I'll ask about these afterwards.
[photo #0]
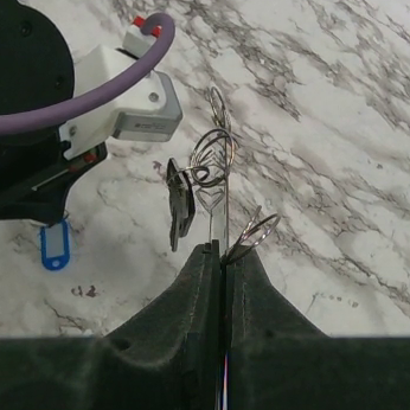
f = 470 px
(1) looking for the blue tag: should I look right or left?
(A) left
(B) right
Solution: (A) left
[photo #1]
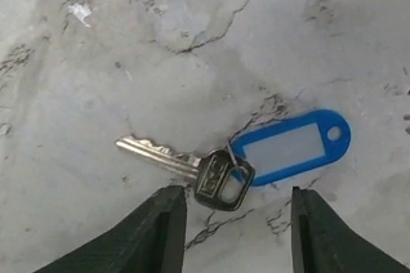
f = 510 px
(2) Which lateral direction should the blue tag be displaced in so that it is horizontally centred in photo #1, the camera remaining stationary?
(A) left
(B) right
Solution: (A) left
